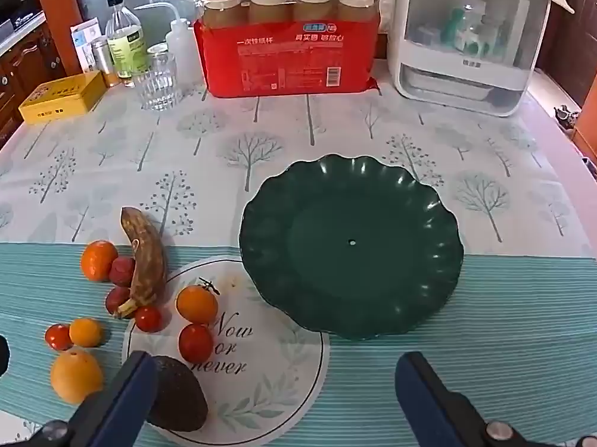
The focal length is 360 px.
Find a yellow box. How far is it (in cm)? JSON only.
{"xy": [71, 96], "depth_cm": 58.1}
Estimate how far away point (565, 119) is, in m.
1.643
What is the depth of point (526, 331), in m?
0.325
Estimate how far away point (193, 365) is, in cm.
33.1
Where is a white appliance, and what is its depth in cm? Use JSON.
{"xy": [471, 10], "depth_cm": 41.9}
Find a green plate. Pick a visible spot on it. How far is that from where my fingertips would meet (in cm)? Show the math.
Where the fingertips would meet: pixel (279, 357), depth ≈ 12.9 cm
Green plate: pixel (355, 249), depth ≈ 38.9 cm
Forward = object depth − fingertip depth = 38.9 − 12.9 = 26.0 cm
Right of the fingertips ≈ 8.5 cm
Down from the fingertips ≈ -4.5 cm
Straight-line distance = √(forward² + right² + down²) = √(26.0² + 8.5² + (-4.5)²) = 27.7 cm
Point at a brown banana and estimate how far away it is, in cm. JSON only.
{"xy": [147, 287], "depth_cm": 34.4}
